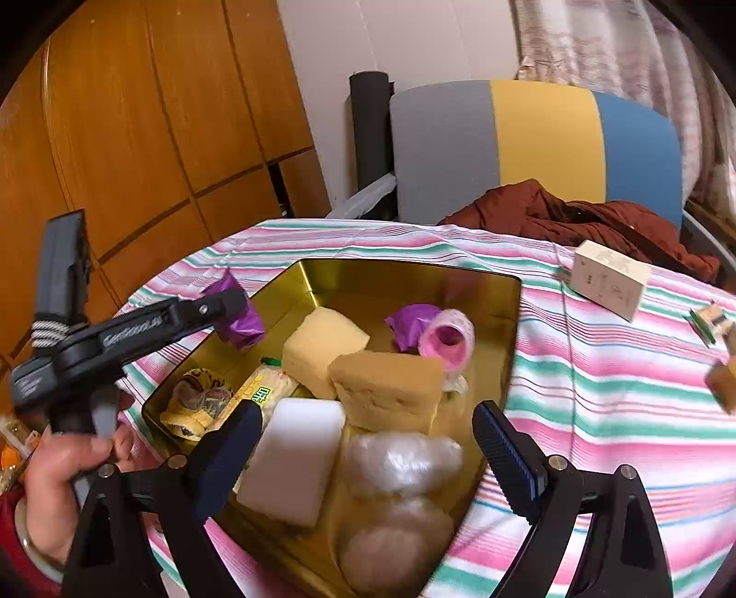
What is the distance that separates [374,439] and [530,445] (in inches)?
3.92

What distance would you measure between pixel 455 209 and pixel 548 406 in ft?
2.786

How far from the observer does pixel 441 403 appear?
0.687ft

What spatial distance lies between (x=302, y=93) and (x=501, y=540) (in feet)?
5.257

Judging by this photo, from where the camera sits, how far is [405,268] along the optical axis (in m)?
0.290

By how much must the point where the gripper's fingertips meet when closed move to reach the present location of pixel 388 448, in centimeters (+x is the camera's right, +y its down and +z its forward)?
(1.2, 3.5, 2.1)

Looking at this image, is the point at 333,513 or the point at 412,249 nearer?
the point at 333,513

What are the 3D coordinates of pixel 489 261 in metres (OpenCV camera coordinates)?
(0.163, -0.081, 0.344)

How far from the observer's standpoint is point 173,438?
21.8cm

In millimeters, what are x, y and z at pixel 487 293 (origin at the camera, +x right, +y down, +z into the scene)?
(115, -28, 252)

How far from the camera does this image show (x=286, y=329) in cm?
32.8

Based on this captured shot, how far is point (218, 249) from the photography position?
0.651m

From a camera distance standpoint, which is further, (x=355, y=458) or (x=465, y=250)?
(x=465, y=250)

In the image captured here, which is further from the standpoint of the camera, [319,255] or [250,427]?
[319,255]

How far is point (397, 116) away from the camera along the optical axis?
2.658 feet

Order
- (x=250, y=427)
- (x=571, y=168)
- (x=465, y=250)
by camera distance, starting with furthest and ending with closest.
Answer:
1. (x=571, y=168)
2. (x=465, y=250)
3. (x=250, y=427)

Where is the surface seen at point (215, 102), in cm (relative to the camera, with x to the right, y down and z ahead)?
(-52.7, -76.8, 65.8)

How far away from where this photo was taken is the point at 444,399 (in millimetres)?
212

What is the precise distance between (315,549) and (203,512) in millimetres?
123

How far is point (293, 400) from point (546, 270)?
328 millimetres

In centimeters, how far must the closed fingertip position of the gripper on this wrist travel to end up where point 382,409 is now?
5.0

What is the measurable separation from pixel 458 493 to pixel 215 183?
102.7 centimetres

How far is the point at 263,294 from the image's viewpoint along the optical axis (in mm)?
317

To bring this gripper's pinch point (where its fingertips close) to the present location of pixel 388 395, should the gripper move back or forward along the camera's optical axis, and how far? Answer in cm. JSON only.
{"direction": "forward", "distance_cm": 3.9}

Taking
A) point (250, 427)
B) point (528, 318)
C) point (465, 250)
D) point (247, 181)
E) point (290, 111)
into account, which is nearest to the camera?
point (250, 427)

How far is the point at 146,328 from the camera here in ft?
0.342

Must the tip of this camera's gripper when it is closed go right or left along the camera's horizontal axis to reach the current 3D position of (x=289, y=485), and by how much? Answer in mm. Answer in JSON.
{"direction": "left", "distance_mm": 51}
